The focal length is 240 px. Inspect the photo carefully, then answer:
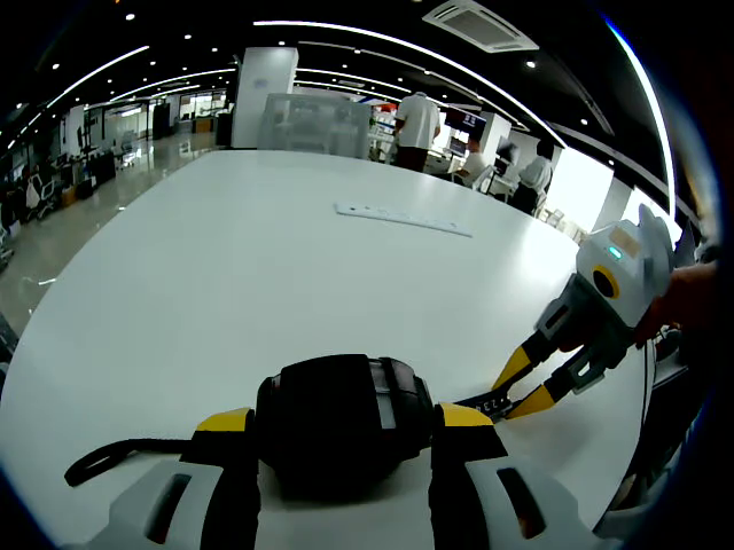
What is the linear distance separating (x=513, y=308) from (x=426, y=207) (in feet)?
1.005

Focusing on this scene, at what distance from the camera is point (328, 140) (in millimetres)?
917

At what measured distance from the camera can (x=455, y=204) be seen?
60.3 cm

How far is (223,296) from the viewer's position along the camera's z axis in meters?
0.202

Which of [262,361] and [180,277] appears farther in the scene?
[180,277]

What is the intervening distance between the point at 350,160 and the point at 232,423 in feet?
2.682

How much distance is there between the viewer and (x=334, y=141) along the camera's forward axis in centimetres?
92.5

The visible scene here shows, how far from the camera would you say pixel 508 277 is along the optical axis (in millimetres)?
345

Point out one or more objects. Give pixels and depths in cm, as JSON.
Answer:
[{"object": "black tape measure case", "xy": [345, 418], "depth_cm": 7.0}]

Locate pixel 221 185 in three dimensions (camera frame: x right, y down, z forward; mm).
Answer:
(-262, -210, 406)

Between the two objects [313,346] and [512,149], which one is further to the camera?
[512,149]

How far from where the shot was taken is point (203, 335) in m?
0.167

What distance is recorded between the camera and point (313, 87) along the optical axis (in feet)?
14.683

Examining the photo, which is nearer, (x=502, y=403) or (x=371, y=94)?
(x=502, y=403)

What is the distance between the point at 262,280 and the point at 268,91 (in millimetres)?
5458

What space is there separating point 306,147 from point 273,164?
445mm

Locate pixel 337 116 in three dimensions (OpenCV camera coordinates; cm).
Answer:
(-6.5, -76.4, 87.4)

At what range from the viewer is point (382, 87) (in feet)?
15.054
